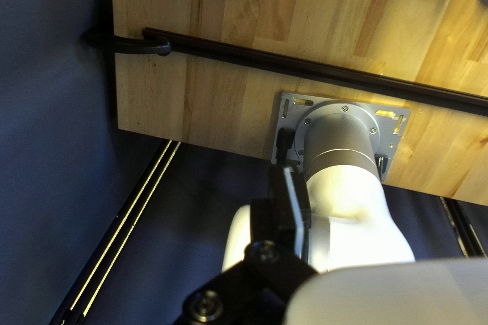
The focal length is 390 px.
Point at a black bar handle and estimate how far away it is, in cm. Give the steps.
Pixel: (101, 40)
Edges: (82, 35), (171, 49)
Size in pixels = √((171 − 82)² + (49 − 35)²) = 90 px
True size ≈ 11.9 cm
Depth = focal length × true size ÷ size in pixels = 390 × 11.9 ÷ 90 = 51.6 cm
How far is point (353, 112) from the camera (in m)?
0.533
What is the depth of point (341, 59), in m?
0.525
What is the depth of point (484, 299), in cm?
7.1
